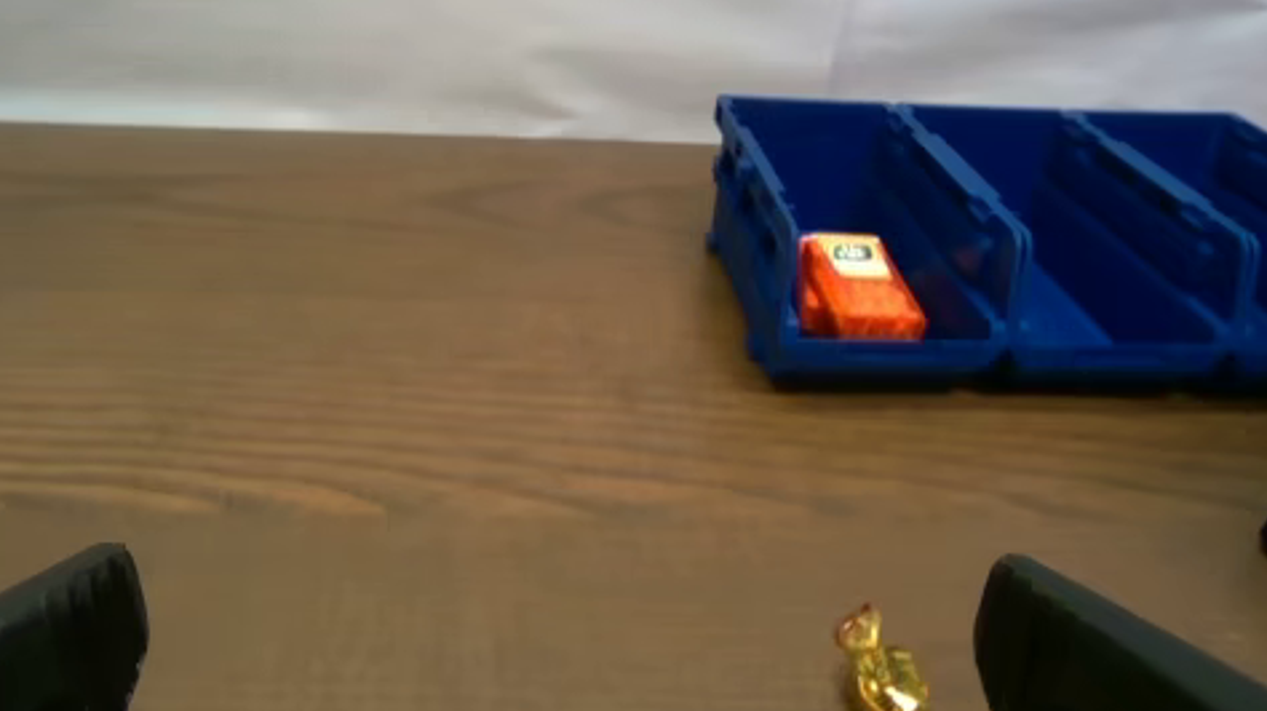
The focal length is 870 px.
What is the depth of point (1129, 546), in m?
0.319
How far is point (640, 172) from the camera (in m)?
0.574
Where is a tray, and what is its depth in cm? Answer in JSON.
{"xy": [1097, 244], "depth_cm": 43.9}
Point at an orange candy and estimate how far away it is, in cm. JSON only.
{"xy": [859, 287], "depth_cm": 37.9}
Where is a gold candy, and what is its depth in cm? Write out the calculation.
Location: (880, 682)
Endpoints: (857, 700), (918, 672)
Apparent size = √((918 - 857)² + (700 - 672)²) = 67 px
Actual size ≈ 2.1 cm
Distance = focal length × actual size / apparent size = 870 × 2.1 / 67 = 27.3 cm
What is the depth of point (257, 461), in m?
0.337
